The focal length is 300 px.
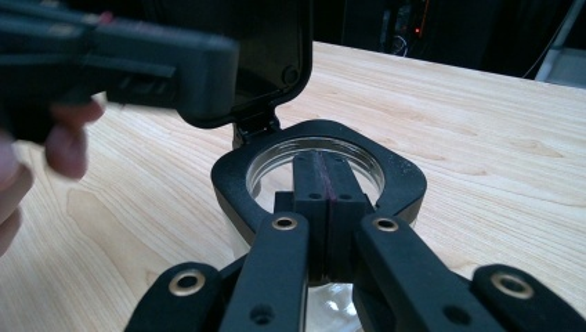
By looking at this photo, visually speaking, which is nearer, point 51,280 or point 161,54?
point 161,54

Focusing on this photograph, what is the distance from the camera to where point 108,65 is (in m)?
0.086

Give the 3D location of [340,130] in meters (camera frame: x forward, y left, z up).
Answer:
(0.158, -0.025, 0.018)

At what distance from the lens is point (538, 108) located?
32.3cm

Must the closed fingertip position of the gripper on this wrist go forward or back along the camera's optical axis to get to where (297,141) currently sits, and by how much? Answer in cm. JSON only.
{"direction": "forward", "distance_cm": 4.0}

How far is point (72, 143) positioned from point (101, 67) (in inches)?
1.76

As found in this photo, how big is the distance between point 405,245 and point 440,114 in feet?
0.992

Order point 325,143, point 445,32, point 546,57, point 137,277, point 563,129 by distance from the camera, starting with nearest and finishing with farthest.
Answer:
point 325,143 < point 137,277 < point 563,129 < point 546,57 < point 445,32

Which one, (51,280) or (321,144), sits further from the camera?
(51,280)

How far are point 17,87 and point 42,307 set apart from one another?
0.513 ft

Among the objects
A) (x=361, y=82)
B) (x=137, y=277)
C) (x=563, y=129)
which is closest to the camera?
(x=137, y=277)

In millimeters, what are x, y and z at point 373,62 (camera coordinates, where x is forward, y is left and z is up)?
(459, -125, 158)

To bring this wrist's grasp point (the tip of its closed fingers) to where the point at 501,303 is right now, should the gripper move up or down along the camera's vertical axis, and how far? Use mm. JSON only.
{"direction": "down", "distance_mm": 17}

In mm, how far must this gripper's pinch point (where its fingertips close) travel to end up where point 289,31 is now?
76

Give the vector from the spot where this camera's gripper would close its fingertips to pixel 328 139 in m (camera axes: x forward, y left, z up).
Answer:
(0.039, -0.009, 0.020)

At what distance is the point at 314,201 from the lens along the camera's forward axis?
0.259 ft

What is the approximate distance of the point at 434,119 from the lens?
0.316m

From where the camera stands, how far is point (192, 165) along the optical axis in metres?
0.272

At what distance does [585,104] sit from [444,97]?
142 mm

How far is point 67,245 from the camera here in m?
0.205

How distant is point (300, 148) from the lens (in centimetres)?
15.7

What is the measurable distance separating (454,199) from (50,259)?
0.929 ft

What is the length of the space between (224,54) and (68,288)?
17.8 centimetres

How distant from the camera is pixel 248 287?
53 mm

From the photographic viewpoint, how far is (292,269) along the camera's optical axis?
0.189ft

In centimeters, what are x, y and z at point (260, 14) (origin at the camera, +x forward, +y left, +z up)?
(13.1, 1.4, 6.6)

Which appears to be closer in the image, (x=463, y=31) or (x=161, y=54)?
(x=161, y=54)
